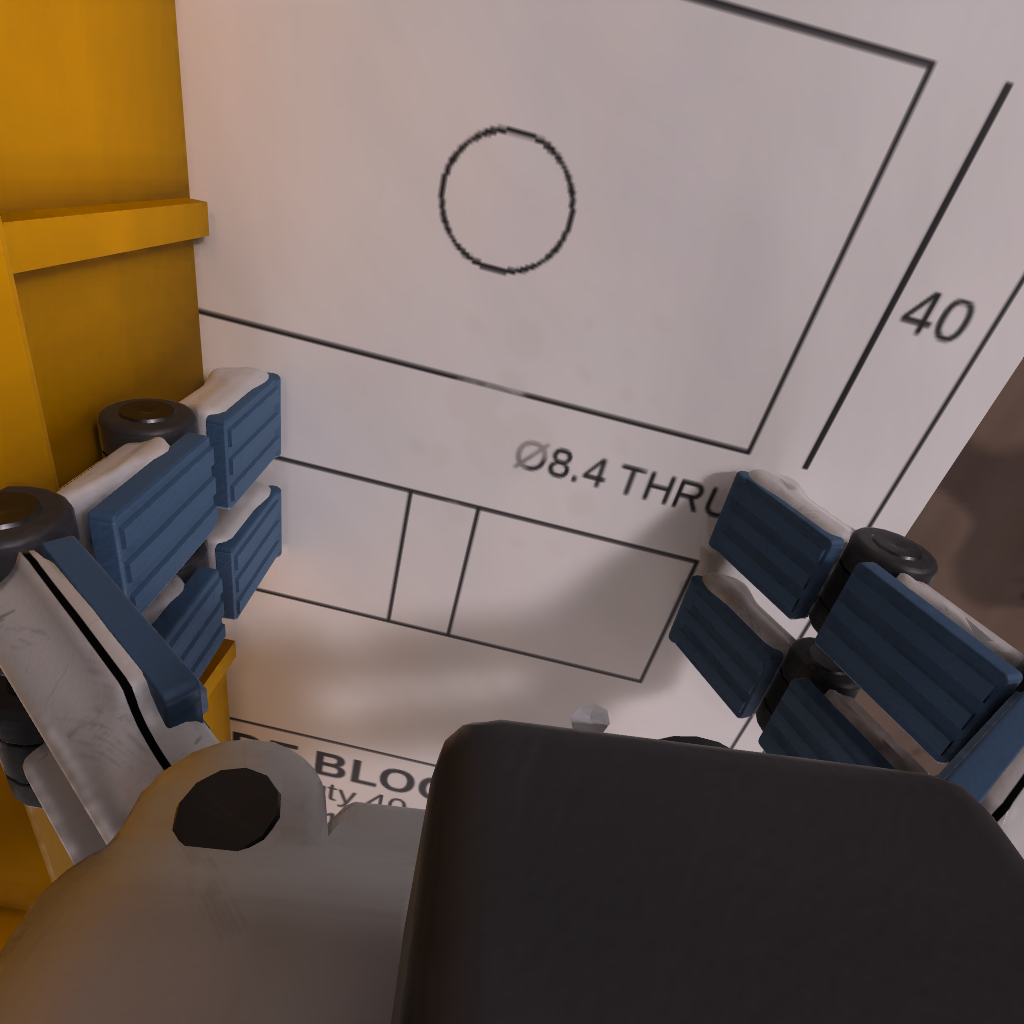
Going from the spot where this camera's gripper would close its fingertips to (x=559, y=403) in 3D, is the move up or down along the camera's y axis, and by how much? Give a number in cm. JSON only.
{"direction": "up", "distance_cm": 2.3}

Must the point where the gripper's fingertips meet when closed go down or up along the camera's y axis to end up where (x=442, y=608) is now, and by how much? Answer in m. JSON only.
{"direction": "down", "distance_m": 0.026}

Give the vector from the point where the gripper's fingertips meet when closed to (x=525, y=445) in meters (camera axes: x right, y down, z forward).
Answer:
(-0.001, -0.015, -0.011)

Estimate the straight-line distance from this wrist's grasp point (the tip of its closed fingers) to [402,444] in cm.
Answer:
3.4

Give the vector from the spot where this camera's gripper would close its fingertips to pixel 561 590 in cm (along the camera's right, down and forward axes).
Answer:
(0.9, 2.0, 0.8)

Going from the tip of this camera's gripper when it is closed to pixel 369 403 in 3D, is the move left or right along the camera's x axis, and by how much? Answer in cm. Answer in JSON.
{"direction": "left", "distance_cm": 3.5}

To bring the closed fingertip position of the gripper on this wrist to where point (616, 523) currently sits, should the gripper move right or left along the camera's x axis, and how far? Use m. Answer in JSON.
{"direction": "right", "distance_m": 0.021}

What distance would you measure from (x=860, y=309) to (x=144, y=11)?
0.13 m

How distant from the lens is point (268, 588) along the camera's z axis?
0.545ft

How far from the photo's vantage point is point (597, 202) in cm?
11.4

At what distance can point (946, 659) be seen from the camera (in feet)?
0.31

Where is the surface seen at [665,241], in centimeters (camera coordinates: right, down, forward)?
(2.9, -5.1, 11.6)

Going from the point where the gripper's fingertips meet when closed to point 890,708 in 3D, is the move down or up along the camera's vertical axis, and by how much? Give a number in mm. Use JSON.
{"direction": "down", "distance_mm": 33}

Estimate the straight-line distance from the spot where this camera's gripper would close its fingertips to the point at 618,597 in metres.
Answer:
0.03

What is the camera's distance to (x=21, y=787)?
91mm

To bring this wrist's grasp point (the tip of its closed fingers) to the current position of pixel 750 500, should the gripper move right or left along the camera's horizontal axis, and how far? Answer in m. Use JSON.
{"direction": "right", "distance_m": 0.046}

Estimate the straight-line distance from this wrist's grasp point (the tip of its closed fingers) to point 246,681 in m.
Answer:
0.10

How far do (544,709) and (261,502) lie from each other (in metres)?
0.10

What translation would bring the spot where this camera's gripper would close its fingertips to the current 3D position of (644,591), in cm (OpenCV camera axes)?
(3.0, 2.0, 0.6)
